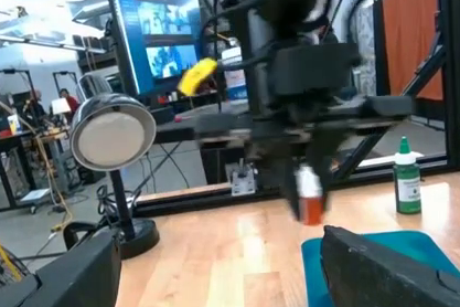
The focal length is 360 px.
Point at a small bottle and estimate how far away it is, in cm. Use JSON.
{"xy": [406, 169], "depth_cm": 54.8}
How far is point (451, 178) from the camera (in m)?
0.665
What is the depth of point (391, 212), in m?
0.582
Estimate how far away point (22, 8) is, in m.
4.583
